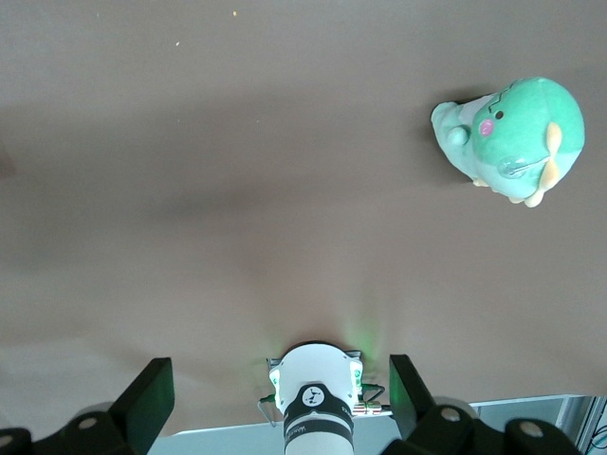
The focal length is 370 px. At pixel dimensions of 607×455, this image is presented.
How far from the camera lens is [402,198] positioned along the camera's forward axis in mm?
569

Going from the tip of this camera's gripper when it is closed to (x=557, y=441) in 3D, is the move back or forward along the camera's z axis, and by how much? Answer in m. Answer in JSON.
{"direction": "back", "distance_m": 0.073}

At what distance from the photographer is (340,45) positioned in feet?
1.530

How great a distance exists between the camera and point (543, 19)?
17.84 inches

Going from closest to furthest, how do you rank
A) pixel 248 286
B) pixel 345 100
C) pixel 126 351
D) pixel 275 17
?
pixel 275 17 → pixel 345 100 → pixel 248 286 → pixel 126 351

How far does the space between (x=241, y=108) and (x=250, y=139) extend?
4.5cm

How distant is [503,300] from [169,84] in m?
0.659

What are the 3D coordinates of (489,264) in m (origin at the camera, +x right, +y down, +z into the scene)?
(0.318, 0.062, 0.630)

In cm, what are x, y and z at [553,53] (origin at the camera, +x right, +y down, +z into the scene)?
(32.1, -22.8, 47.1)

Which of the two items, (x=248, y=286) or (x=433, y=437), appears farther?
(x=248, y=286)

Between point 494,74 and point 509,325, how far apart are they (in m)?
0.467

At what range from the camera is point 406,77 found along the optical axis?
48.5 cm

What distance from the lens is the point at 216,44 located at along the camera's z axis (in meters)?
0.464

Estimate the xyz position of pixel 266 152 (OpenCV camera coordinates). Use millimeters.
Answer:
(-58, -111, 533)

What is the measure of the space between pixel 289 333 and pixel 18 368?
1.846 feet

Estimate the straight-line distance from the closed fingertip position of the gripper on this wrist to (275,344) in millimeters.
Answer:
579

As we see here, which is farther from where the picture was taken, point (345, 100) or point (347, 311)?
point (347, 311)

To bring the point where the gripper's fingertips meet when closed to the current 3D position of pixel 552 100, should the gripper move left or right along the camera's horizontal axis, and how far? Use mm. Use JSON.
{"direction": "right", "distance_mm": 244}

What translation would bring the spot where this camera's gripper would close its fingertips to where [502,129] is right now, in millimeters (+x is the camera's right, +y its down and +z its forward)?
(207, -159, 200)

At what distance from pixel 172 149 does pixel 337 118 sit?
24.1 centimetres

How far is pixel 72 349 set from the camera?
0.718 metres

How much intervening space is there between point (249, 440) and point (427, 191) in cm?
71.5

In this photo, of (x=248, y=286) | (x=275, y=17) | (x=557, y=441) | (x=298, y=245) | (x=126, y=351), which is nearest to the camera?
(x=557, y=441)

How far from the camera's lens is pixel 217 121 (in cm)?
51.1

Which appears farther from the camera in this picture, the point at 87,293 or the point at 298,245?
the point at 87,293

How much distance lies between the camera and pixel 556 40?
464mm

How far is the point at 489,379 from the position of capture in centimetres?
77.0
